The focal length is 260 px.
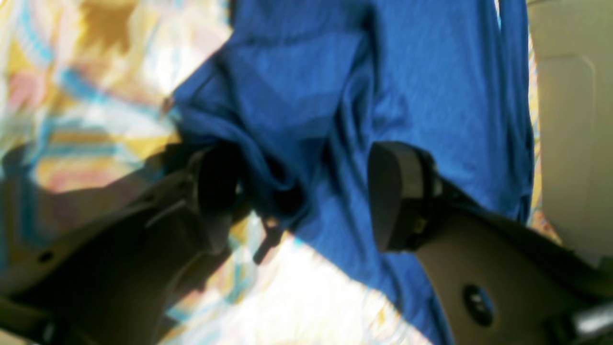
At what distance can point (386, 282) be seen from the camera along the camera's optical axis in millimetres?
203

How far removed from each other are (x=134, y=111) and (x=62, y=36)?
2.8cm

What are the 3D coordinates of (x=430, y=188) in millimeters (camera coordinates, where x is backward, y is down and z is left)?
(-77, 4, -36)

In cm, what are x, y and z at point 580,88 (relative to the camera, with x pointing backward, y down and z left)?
(-46.4, -15.7, -48.9)

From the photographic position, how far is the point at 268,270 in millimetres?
134

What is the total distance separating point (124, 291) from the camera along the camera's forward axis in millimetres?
62

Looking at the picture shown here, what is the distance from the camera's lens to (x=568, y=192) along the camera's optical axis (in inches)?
24.90

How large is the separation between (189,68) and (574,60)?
62.5 cm

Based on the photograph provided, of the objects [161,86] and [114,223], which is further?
[161,86]

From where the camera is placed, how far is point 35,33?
2.96 inches

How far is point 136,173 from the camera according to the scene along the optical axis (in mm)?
94

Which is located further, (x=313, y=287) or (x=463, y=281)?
(x=313, y=287)

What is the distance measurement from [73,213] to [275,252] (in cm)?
8.3

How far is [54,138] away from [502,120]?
438 millimetres

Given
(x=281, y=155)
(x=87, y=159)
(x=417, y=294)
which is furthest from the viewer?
(x=417, y=294)

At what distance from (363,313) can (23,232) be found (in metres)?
0.188

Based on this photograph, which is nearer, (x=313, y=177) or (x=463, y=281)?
(x=463, y=281)

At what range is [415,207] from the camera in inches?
3.08

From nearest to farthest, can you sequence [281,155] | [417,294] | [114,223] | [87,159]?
1. [114,223]
2. [87,159]
3. [281,155]
4. [417,294]

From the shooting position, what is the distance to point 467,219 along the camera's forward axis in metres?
0.066

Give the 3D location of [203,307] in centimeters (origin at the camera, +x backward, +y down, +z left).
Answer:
(-11.4, 5.8, 4.7)

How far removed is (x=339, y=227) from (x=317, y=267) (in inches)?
1.07

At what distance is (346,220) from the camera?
15.7 centimetres
